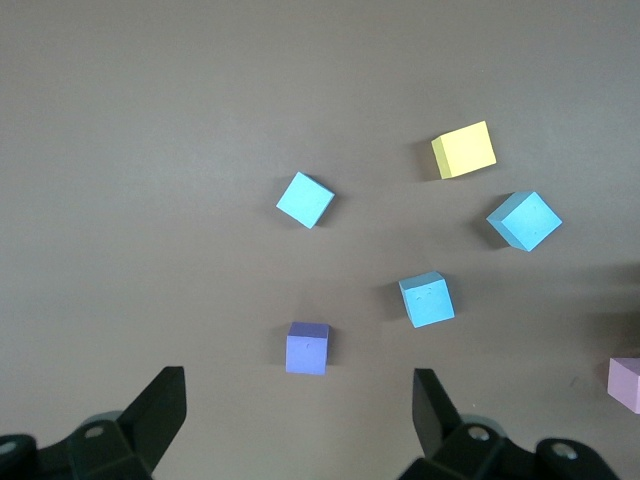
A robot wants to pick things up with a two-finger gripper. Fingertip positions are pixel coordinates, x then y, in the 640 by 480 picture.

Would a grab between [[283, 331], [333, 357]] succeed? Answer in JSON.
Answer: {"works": true}

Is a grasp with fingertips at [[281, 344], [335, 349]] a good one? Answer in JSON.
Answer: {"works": true}

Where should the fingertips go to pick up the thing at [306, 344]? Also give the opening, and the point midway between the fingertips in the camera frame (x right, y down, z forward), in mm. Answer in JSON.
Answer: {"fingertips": [[283, 345], [333, 349]], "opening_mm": 81, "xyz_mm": [-23, 163, 614]}

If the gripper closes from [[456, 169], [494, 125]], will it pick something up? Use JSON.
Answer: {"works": false, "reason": "finger_hits_object"}

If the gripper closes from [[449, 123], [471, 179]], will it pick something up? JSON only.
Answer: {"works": true}

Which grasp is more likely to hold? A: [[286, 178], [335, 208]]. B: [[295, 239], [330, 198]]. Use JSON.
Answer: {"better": "A", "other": "finger_hits_object"}

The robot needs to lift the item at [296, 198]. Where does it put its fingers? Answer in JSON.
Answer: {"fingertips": [[284, 184], [329, 214]]}

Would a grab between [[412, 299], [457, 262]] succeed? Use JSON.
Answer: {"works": false, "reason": "finger_hits_object"}

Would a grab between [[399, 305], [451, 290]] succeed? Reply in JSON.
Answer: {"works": true}

